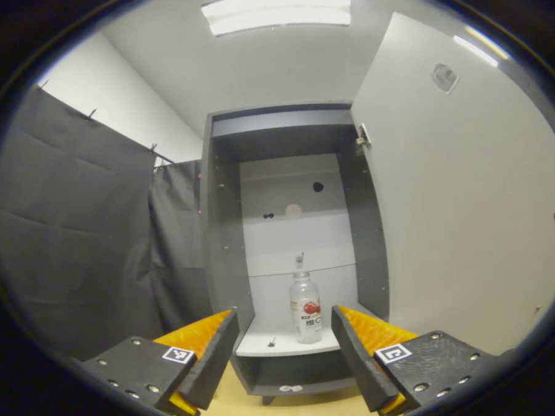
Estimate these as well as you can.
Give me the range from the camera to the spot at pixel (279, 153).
0.630 m
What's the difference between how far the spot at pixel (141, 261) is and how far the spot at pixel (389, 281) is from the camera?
0.529 m
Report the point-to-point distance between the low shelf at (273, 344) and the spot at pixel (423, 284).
0.344 m
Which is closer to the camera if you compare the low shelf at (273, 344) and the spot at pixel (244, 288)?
The low shelf at (273, 344)
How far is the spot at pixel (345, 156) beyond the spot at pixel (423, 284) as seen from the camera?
0.323 m
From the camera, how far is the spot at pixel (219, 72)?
1.688 m
